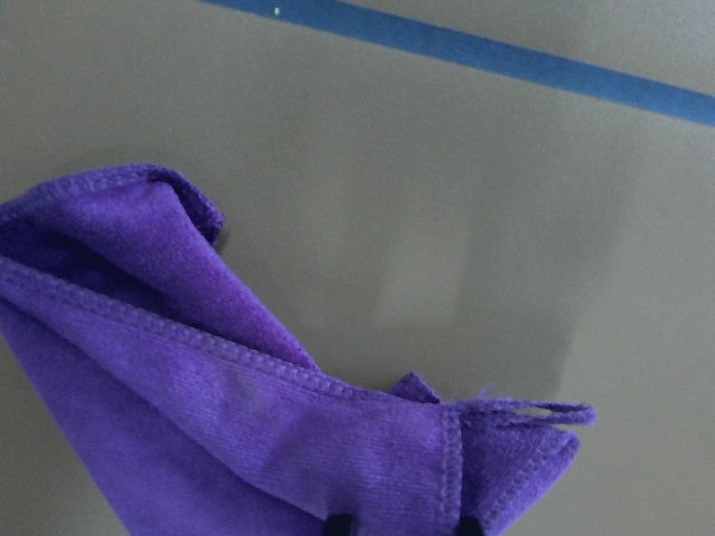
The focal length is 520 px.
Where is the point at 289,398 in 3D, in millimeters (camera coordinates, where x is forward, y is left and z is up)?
(163, 22, -42)

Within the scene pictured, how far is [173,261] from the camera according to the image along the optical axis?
157 millimetres

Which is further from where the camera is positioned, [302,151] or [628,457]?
[628,457]

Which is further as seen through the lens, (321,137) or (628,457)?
(628,457)

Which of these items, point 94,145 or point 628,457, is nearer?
point 94,145

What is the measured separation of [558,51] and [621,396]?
0.133 m

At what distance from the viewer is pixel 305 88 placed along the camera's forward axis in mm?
172

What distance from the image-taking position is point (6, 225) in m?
0.159

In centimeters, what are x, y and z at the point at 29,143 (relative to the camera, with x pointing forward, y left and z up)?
(16.6, 10.6, 4.0)

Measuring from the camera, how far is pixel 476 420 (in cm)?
16.9

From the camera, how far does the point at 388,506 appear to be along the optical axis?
5.72 inches

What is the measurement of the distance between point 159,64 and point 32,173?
0.179 feet

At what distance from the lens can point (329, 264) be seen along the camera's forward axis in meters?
0.183

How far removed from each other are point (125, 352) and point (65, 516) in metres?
0.082

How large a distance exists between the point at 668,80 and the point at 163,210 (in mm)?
178

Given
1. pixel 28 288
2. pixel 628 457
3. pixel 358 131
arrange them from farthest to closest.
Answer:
pixel 628 457
pixel 358 131
pixel 28 288

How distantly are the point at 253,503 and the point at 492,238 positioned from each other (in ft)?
0.392

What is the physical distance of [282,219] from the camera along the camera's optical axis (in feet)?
0.586

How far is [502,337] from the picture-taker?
195mm

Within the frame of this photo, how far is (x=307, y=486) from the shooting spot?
151mm

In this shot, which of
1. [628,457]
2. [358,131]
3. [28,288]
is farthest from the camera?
[628,457]

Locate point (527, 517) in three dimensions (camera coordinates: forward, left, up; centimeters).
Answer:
(20.9, -6.8, -10.2)

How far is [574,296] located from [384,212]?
7.9cm
